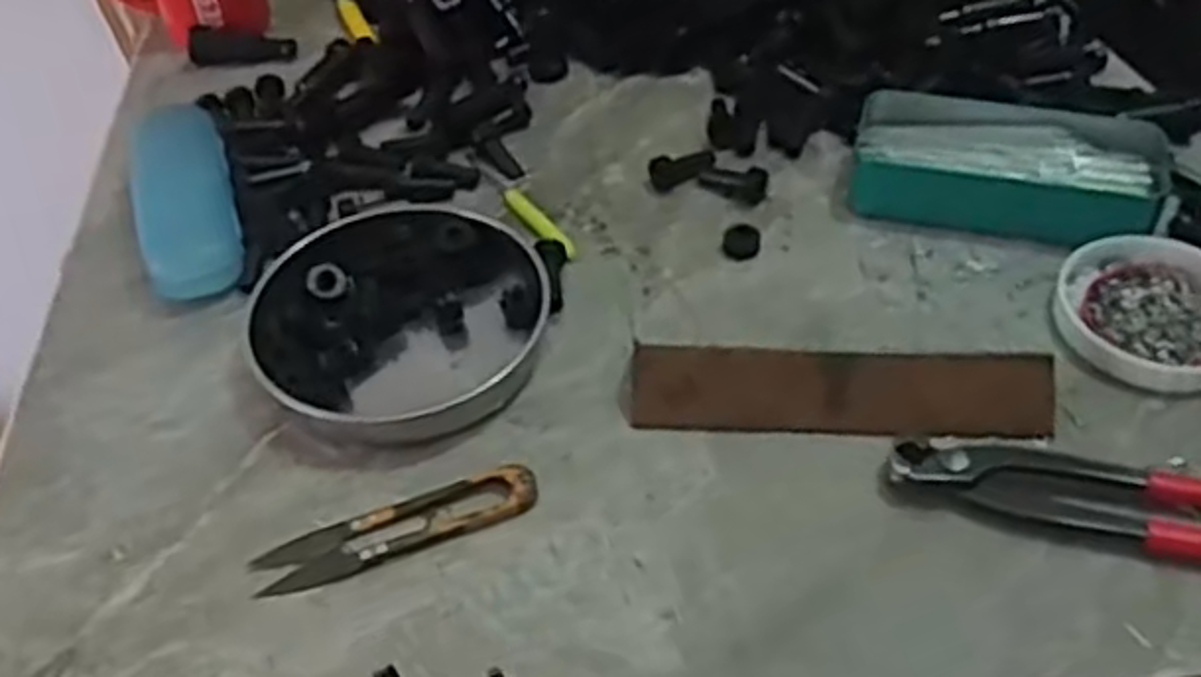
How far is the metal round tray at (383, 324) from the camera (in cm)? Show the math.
Opposite edges: (247, 308), (560, 308)
Physical size ~ 14.8 cm
Size in pixels = 560 - 247 = 313 px
Focal length ~ 1140 px
Distance = focal length * physical size / size in pixels = 1140 * 14.8 / 313 = 53.9 cm
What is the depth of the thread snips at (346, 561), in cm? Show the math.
Opposite edges: (254, 594), (539, 493)
Physical size ~ 12.3 cm
Size in pixels = sqrt((539 - 254)**2 + (594 - 493)**2) = 302 px
Distance = focal length * physical size / size in pixels = 1140 * 12.3 / 302 = 46.4 cm
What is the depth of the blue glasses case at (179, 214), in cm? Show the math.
Opposite edges: (164, 105), (202, 298)
Physical size ~ 10.5 cm
Size in pixels = sqrt((202 - 164)**2 + (298 - 105)**2) = 197 px
Distance = focal length * physical size / size in pixels = 1140 * 10.5 / 197 = 60.8 cm
